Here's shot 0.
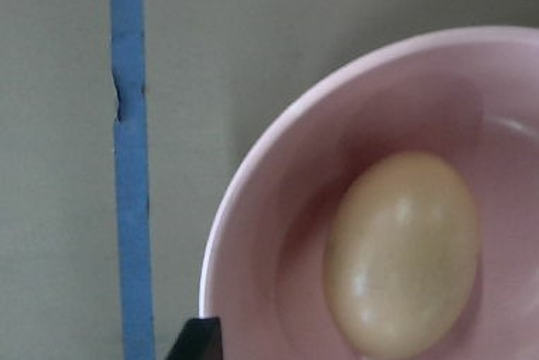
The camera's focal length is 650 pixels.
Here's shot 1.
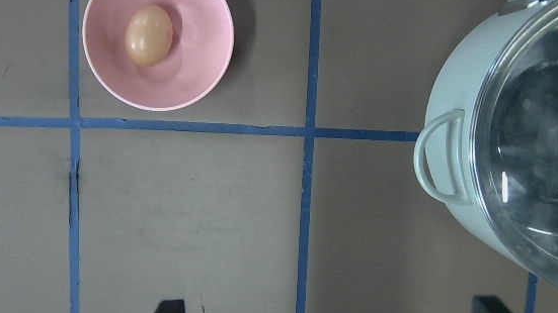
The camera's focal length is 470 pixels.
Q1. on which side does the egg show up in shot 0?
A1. right

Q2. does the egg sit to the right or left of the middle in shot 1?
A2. left

